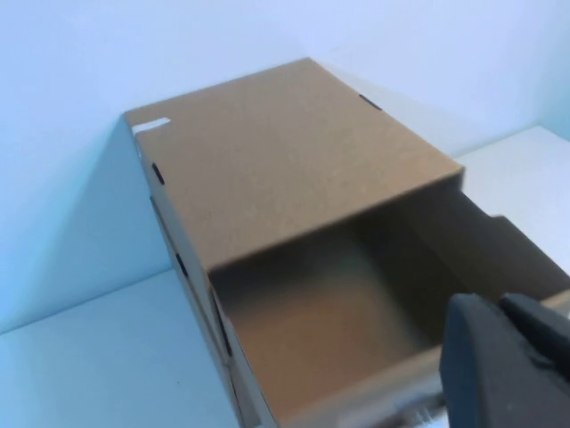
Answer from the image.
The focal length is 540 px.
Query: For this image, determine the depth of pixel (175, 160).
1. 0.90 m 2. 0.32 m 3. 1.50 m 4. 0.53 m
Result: 4. 0.53 m
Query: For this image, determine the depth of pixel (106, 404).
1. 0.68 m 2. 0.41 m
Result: 1. 0.68 m
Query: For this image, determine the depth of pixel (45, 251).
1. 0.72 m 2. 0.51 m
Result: 1. 0.72 m
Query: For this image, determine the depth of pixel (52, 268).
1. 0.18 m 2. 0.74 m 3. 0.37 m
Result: 2. 0.74 m
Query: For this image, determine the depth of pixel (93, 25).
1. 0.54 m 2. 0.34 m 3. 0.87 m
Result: 1. 0.54 m
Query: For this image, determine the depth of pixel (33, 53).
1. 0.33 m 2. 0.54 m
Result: 2. 0.54 m
